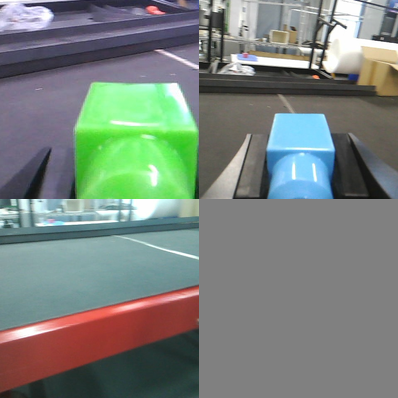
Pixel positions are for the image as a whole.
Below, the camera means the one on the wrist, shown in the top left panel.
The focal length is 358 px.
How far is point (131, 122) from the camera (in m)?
0.104
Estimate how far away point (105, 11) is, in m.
1.912
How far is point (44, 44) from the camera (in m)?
1.236
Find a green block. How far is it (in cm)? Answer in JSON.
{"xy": [136, 116], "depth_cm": 10.8}
